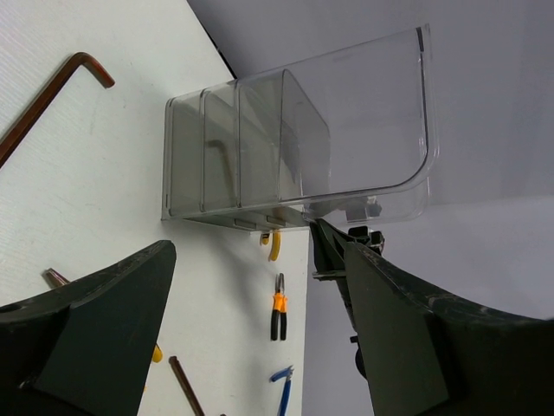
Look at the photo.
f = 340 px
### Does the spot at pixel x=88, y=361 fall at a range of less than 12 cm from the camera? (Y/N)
Y

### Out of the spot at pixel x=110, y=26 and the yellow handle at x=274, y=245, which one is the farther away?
The yellow handle at x=274, y=245 is the more distant one.

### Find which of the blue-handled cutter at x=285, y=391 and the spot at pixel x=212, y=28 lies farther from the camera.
Looks like the blue-handled cutter at x=285, y=391.

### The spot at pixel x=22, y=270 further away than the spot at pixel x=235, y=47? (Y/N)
N

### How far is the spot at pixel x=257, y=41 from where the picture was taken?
63.0 cm, roughly.

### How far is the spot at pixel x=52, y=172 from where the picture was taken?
Maybe 30.3 cm.

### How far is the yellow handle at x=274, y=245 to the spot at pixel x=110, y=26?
Around 49.6 cm, point to point.

